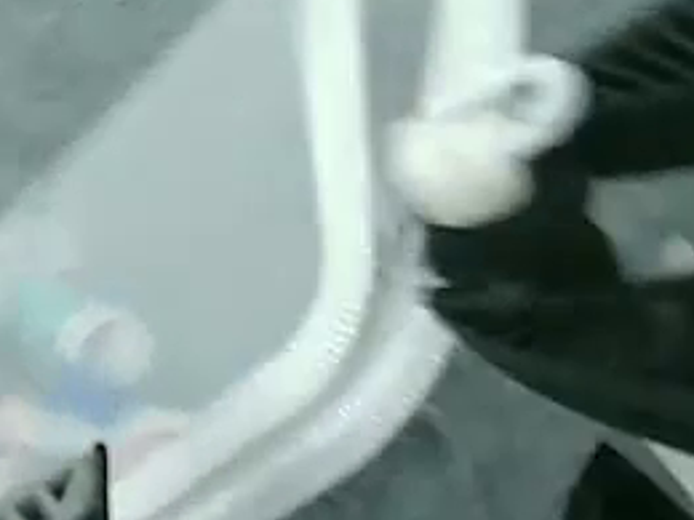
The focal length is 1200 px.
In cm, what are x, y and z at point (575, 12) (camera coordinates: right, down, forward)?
(6.5, -7.1, 35.6)

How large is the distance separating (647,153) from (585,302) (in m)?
0.027

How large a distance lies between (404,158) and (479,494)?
0.489 ft

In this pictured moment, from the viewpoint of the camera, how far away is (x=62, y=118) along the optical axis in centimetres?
38.7

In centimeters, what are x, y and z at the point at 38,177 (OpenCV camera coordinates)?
(-9.8, -2.6, 37.5)

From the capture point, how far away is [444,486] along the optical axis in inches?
11.12

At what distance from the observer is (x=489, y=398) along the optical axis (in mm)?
291

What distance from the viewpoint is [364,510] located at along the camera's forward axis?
0.284m

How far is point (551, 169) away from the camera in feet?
0.474

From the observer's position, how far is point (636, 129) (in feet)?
0.483

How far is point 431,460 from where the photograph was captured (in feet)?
0.940

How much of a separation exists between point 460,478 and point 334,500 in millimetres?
30

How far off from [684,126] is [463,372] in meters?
0.157

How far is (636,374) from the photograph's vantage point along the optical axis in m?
0.121

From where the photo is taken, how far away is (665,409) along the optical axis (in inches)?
4.67

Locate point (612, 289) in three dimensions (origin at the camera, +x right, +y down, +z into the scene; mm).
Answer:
(28, 3, 131)
